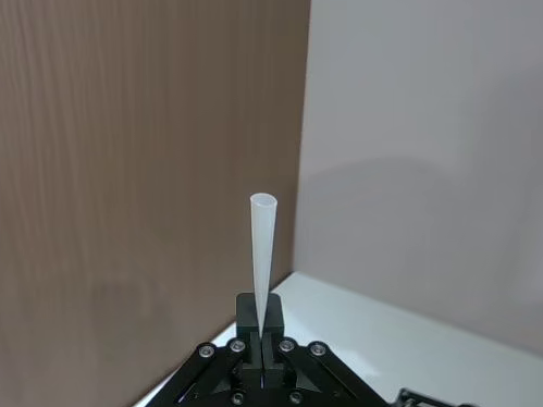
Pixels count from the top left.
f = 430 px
Along the camera's viewing axis, the surface at (x=373, y=272) is 73.2 centimeters out.
By my estimate, the surface at (x=135, y=159) is 43.6 centimeters from the camera.
The surface at (x=93, y=59) lies at roughly 36.0 centimeters from the camera.
In this image, the depth of the surface at (x=396, y=108) is roughly 60.8 centimeters.
The camera sees the surface at (x=473, y=315) at a depth of 65.7 centimeters.
In camera coordinates, the surface at (x=188, y=301) has a depth of 60.7 centimeters.
The surface at (x=448, y=234) is at a depth of 63.2 centimeters.
